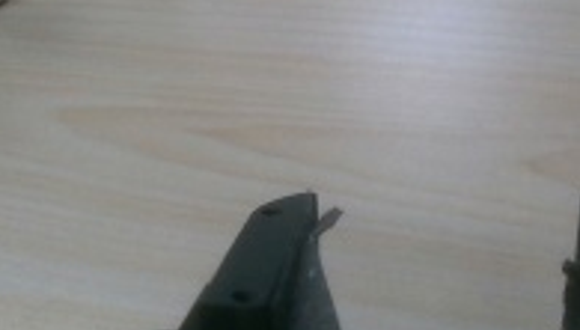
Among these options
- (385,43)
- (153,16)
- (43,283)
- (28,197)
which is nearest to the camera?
(43,283)

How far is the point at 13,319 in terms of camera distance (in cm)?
16.6

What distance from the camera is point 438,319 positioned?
0.15 metres

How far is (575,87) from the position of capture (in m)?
0.19

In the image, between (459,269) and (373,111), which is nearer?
(459,269)

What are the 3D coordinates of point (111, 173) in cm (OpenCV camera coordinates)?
(-5.0, 0.3, 19.6)

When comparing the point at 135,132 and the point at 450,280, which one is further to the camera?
the point at 135,132

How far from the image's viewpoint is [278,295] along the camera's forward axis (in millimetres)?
74

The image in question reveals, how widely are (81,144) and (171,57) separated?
4.5 centimetres

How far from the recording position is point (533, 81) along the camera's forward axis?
7.72 inches

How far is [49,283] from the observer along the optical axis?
17.2 cm

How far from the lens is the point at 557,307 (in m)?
0.14

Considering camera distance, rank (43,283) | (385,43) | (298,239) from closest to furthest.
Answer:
(298,239) → (43,283) → (385,43)

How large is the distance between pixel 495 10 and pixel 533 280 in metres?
0.11

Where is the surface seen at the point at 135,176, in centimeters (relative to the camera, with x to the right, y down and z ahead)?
(-4.3, 0.4, 19.4)

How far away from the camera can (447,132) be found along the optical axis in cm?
18.7

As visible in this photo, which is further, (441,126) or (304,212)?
(441,126)

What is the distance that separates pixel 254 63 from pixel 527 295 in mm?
121

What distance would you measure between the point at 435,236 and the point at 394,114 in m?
0.05

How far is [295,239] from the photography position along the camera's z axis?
86mm

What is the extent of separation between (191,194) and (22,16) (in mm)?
124

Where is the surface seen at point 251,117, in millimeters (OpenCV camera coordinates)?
(-11, -14, 204)

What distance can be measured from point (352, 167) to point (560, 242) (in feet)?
0.20
